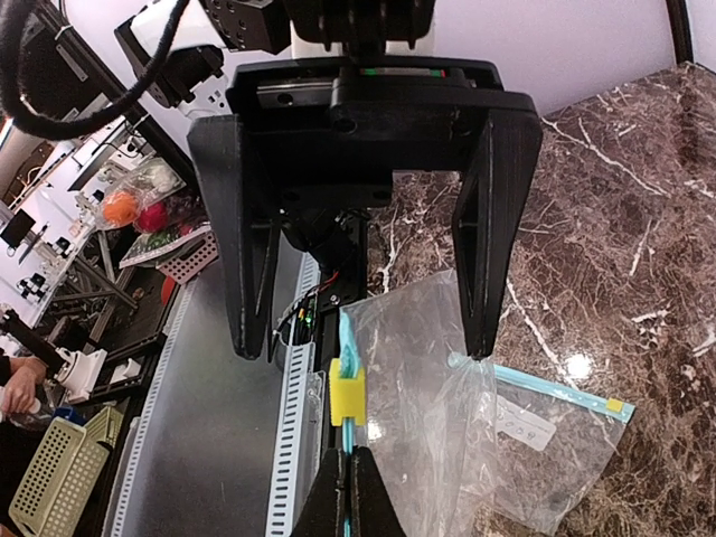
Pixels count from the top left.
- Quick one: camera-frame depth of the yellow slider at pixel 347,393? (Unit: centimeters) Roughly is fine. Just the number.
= 10
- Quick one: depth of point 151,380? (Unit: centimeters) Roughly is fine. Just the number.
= 70
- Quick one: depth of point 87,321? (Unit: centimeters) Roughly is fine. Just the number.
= 294
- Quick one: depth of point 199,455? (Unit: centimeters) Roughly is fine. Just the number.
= 49
